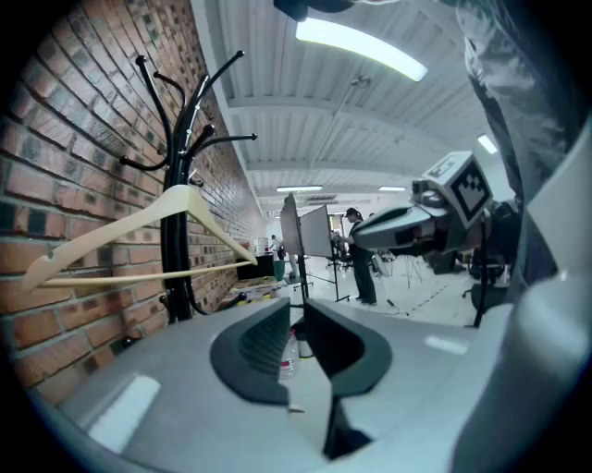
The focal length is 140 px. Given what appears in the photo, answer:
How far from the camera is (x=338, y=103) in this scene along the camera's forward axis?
1.431 metres

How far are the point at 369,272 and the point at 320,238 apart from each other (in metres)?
0.982

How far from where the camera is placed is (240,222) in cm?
188.5

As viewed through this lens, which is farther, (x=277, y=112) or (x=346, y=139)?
(x=346, y=139)

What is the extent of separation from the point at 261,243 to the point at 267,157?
174.3 centimetres

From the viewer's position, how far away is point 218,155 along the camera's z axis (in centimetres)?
104.3

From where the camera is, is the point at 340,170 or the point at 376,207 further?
the point at 376,207

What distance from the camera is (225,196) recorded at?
126.0 cm

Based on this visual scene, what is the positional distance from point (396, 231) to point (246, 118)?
226.5 centimetres

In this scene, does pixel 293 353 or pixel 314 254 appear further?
pixel 314 254

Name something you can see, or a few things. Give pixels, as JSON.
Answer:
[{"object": "hanger", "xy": [177, 208]}]

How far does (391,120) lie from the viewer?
1654mm

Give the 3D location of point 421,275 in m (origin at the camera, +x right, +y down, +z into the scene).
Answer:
(2.780, 1.004, 2.447)

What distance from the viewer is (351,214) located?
7.055 ft

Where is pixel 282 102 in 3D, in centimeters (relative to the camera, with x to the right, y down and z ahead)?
(-17.6, -154.4, 130.5)

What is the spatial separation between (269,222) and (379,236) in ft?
13.490

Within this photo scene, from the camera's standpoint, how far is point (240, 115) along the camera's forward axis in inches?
58.66

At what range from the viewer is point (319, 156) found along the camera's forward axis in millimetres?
2817
